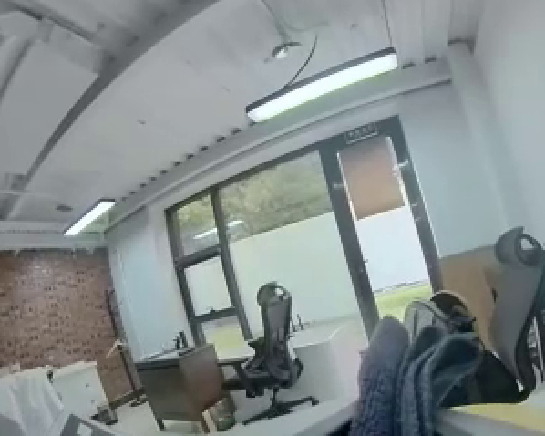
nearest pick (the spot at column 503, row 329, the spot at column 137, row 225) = the spot at column 503, row 329
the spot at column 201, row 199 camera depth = 3.99 metres
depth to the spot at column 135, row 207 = 4.13 metres
